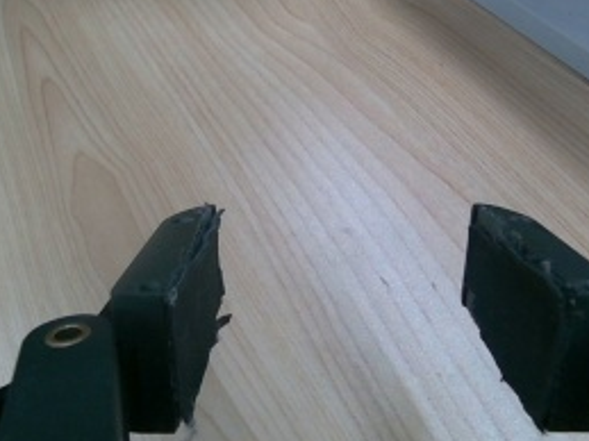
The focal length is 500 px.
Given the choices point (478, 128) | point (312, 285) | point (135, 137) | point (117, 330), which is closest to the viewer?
point (117, 330)

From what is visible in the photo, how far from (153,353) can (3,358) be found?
5.92 inches

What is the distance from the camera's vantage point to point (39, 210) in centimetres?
21.8

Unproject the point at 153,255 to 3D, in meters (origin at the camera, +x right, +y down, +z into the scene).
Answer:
(-0.023, 0.006, 0.081)

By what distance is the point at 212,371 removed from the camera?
6.87 inches

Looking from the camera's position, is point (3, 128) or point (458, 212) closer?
point (458, 212)

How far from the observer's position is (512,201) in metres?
0.189

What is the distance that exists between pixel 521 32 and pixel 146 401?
0.231 meters

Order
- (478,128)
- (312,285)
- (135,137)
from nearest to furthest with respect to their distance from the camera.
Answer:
(312,285) < (478,128) < (135,137)

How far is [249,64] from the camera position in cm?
24.3

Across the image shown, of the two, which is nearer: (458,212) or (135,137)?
(458,212)

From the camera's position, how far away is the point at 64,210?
0.709 ft

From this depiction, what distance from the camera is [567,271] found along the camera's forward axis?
0.073m

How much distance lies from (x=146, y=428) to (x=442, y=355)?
0.384 feet

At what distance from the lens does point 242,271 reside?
191mm

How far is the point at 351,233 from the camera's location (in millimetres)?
192

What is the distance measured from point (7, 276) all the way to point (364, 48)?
18.8 centimetres

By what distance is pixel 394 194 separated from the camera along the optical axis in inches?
7.78

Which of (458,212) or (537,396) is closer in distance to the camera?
(537,396)

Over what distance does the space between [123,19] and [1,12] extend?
3.23 inches

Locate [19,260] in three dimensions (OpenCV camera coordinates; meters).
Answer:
(-0.115, 0.017, 0.207)

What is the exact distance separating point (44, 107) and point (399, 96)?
174 millimetres

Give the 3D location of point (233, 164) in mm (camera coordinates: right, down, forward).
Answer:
(-27, -24, 216)
